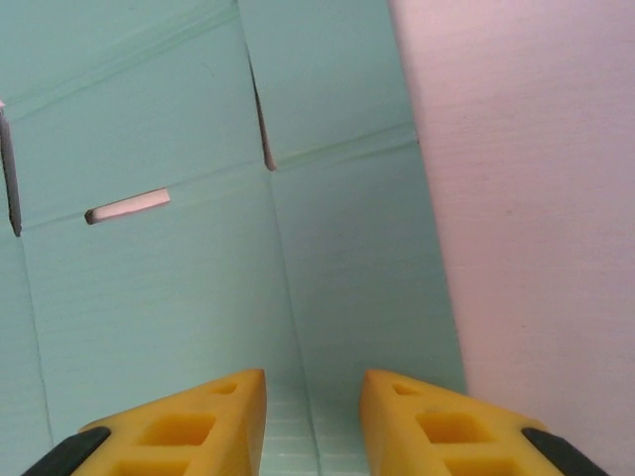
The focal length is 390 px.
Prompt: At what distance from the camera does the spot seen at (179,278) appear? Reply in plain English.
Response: Estimated at 0.116 m.

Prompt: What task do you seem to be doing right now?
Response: Possibly handling or folding flat cardboard

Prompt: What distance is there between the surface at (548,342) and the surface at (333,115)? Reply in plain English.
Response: Just about 0.070 m.

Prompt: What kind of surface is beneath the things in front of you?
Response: A plain, pale pinkish surface

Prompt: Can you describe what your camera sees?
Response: Two yellow gripper fingers are over a flat, blue-green sheet of what looks like cardboard with creases and slots, lying on a pale pinkish surface.

